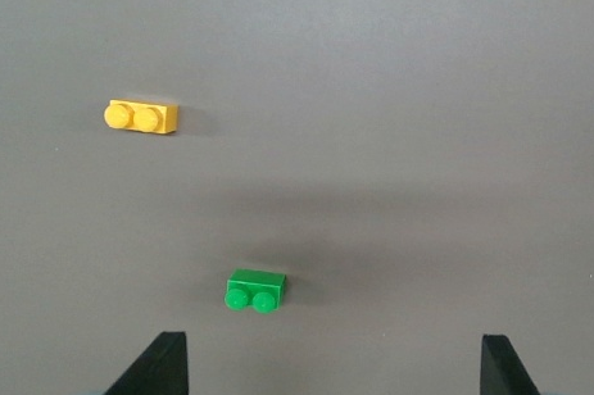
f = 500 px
If you read the photo like a line of English text, does the yellow block @ (x=135, y=116) come before or after the middle?
Options: after | before
before
Scanning the photo from the right edge inward, does the green two-stud brick @ (x=259, y=289) show up later than the yellow block @ (x=135, y=116)?
Options: no | yes
no
If paint floods the photo upward from the bottom, does the green two-stud brick @ (x=259, y=289) stay clear of it longer than the yellow block @ (x=135, y=116)?
Options: yes | no
no
